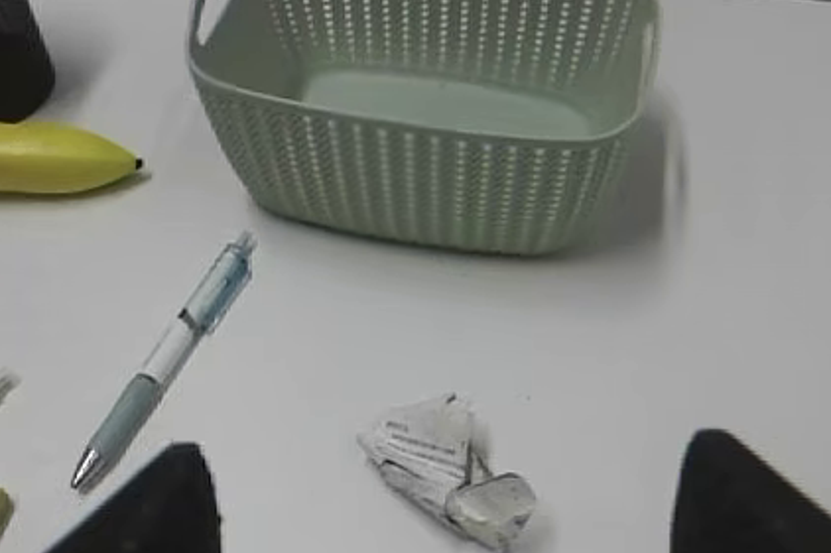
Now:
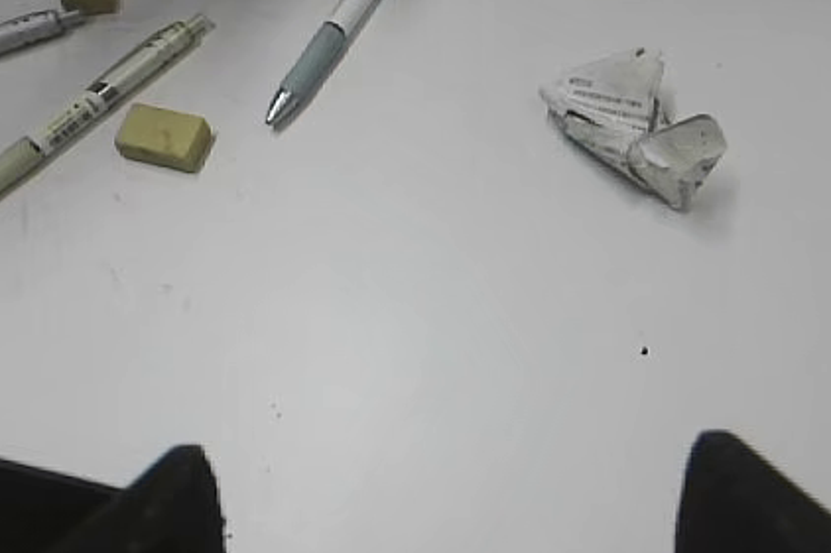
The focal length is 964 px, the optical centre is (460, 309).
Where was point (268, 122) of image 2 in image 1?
[74, 486]
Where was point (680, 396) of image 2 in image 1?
out of view
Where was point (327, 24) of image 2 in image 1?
[139, 377]
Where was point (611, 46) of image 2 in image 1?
[426, 381]
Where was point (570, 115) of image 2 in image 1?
[387, 463]
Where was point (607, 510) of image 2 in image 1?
out of view
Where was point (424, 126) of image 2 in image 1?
[241, 478]
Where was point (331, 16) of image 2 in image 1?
[144, 367]
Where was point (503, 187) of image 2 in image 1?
[323, 541]
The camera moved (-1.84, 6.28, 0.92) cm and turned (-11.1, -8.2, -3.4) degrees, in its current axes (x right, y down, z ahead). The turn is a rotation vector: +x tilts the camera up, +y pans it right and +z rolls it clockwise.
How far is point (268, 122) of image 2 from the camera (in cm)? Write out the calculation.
Match in image 1: (74, 486)
Lens distortion: small
With the camera's turn undone = (74, 486) rotated by (11.1, 8.2, 3.4) degrees = (227, 276)
Parallax in y = 276 − 122 = 154 px
Pixels from centre = 276 − 309 = -33 px
Depth = (focal length × move down − pixels from centre × move ahead) ÷ parallax = (964 × 6.28 − (-33) × 0.92) ÷ 154 = (6053.92 − (-30.36)) ÷ 154 = 6084.28 ÷ 154 = 39.5 cm
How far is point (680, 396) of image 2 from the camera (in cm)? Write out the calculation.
Match in image 1: out of view, so can't triangulate
Estimated depth ≈ 34.3 cm
